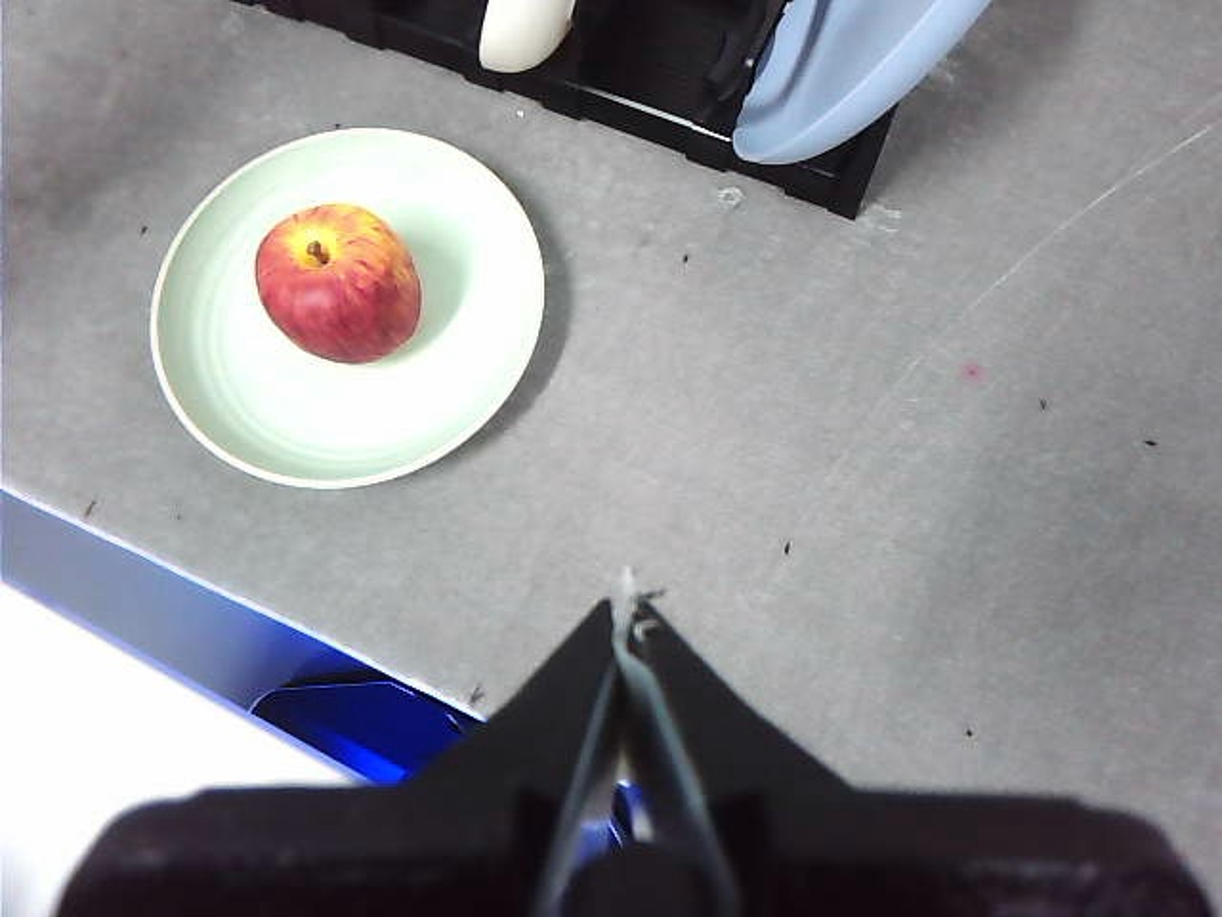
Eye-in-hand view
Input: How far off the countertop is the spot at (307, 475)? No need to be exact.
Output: 20 millimeters
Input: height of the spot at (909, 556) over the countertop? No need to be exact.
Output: 0 millimeters
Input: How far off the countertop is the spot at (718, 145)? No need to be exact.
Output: 17 millimeters
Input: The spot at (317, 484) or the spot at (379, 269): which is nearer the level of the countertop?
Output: the spot at (317, 484)
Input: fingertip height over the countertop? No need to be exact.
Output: 275 millimeters
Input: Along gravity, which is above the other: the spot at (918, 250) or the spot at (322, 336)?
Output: the spot at (322, 336)
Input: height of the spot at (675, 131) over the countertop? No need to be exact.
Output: 15 millimeters
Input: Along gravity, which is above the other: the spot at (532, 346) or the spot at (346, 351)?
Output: the spot at (346, 351)
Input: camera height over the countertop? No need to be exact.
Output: 411 millimeters
